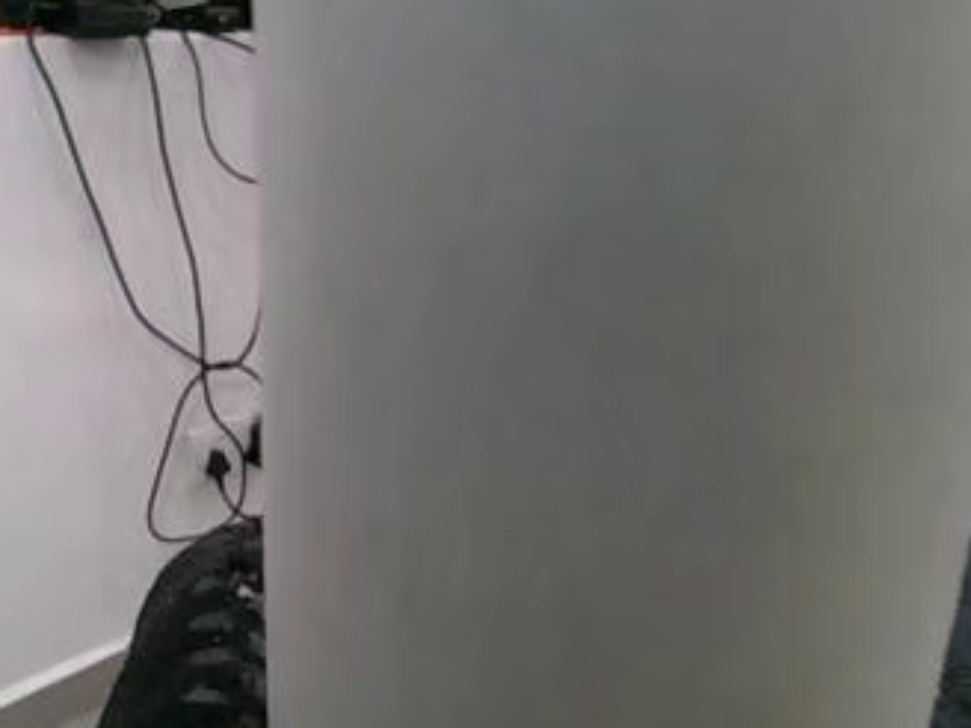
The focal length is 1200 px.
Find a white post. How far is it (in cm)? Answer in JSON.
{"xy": [655, 102], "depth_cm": 5.1}
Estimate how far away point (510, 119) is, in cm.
5.2
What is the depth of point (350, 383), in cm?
5.6
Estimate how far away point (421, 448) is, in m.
0.054
